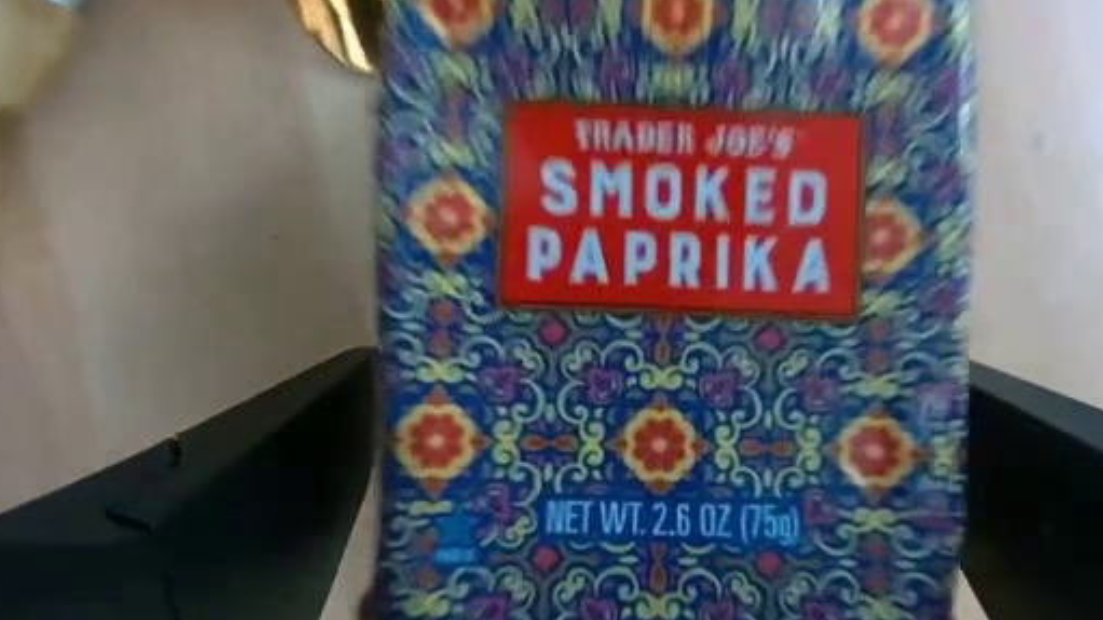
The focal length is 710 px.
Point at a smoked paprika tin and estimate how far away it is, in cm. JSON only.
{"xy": [674, 249], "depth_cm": 6.9}
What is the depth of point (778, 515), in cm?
6.9
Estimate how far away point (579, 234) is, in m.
0.069
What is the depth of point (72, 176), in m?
0.113
